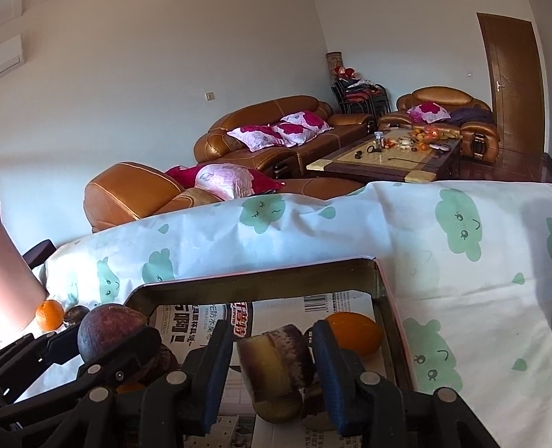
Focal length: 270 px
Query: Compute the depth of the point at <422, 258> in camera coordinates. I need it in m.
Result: 0.182 m
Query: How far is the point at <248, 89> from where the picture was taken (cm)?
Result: 291.8 cm
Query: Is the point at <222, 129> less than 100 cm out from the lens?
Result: No
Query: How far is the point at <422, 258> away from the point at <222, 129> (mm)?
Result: 2626 mm
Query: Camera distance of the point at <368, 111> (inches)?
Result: 136.1 in
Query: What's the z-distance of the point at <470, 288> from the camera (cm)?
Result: 16.7 cm
